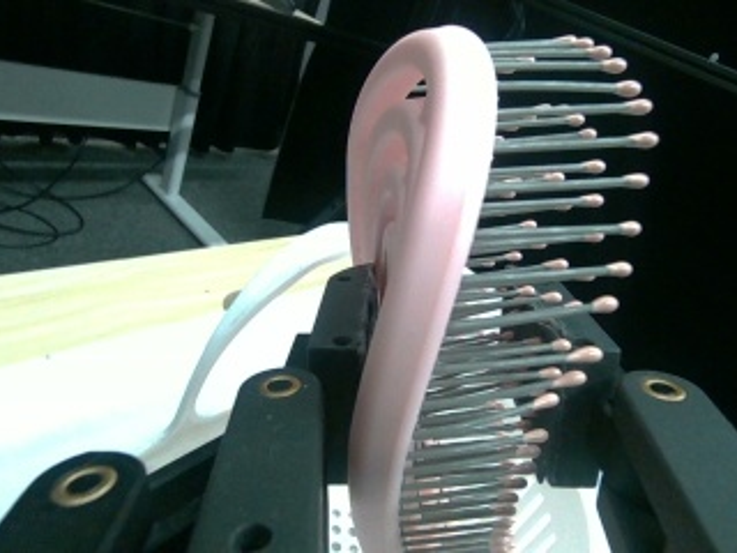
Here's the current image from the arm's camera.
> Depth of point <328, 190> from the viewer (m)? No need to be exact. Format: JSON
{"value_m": 1.6}
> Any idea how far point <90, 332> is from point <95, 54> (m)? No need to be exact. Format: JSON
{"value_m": 1.4}
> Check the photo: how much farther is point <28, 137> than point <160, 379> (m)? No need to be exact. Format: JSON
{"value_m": 1.4}
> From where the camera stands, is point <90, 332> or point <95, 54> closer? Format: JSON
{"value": "point <90, 332>"}
